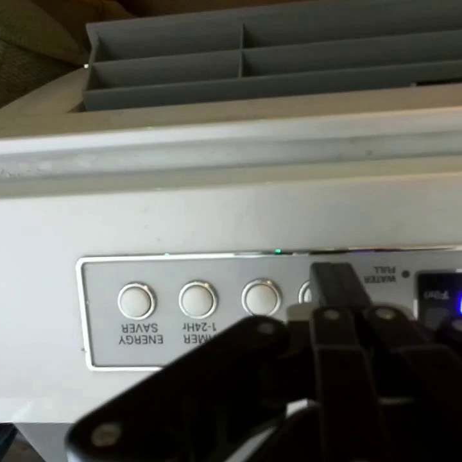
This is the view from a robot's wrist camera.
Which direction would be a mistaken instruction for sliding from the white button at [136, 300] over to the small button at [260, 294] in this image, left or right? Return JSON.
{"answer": "left"}

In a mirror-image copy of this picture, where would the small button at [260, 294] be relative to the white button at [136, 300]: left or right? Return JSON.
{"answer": "left"}

